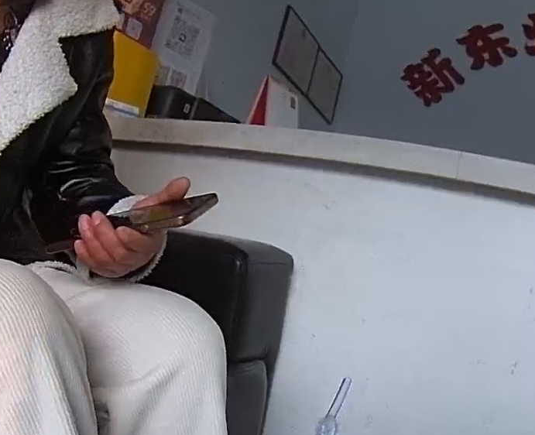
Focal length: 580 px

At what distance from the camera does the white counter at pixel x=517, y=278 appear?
about 83.9 cm

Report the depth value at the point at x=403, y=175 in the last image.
about 93.3 cm

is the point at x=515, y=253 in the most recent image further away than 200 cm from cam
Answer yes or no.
no

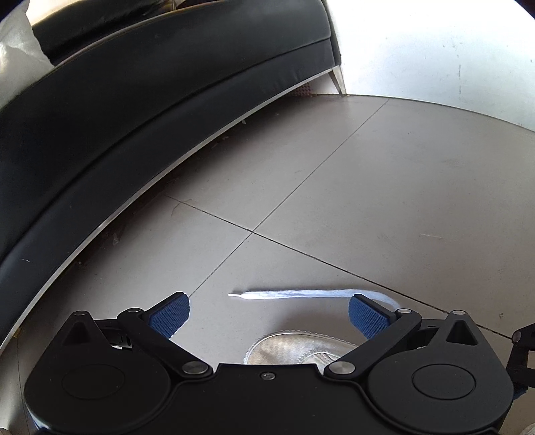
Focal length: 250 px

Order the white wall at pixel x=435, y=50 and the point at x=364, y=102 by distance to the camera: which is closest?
the white wall at pixel x=435, y=50

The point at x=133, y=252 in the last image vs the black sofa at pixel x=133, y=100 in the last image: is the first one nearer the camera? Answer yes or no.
no

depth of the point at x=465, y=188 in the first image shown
about 89.1 cm

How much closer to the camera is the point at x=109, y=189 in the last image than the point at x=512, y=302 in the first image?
46.5 cm

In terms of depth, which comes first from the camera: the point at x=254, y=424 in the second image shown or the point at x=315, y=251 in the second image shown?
the point at x=254, y=424 in the second image shown

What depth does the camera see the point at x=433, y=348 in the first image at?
about 88.3 cm

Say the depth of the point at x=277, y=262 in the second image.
about 34.9 cm

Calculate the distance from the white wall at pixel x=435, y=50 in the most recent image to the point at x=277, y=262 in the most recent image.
about 73.5 cm

